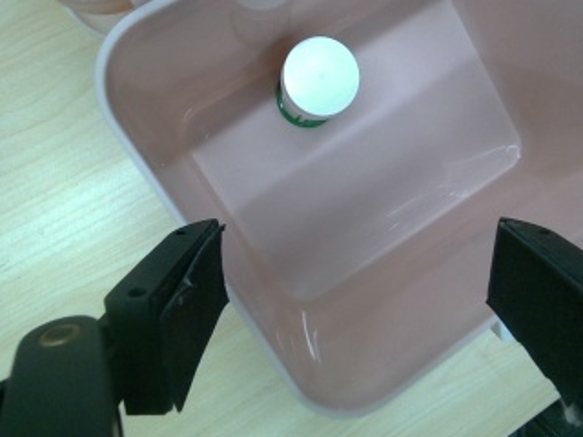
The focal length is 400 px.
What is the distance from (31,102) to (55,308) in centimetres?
12.3

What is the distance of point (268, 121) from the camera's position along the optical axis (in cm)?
25.5

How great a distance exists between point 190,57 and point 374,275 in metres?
0.167

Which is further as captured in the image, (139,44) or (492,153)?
(492,153)

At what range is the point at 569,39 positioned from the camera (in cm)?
20.7

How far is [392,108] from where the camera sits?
26.4 cm

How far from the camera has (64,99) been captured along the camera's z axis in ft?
0.791

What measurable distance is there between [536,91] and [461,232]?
105 millimetres

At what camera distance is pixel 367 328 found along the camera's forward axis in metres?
0.196

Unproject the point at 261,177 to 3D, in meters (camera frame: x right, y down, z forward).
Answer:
(-0.019, -0.026, 0.258)

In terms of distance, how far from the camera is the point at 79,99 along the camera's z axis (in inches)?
9.53

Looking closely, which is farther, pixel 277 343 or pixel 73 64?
pixel 73 64

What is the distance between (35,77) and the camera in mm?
239

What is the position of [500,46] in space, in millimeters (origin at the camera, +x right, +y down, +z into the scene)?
(138, -114, 251)

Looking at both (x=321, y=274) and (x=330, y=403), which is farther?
(x=321, y=274)

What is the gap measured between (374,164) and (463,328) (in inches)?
5.50

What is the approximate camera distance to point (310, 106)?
203mm

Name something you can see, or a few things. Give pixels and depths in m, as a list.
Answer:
- pink box (388, 182): 0.268 m
